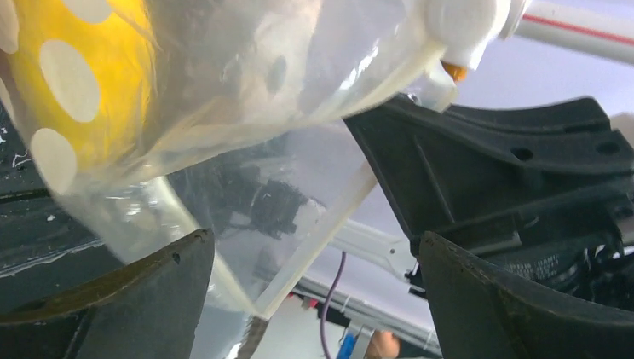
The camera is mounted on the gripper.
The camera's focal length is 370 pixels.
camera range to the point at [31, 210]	32 centimeters
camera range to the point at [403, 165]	17 centimeters
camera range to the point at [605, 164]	15 centimeters
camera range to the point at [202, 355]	81 centimeters
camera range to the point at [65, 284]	38 centimeters
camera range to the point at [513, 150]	16 centimeters
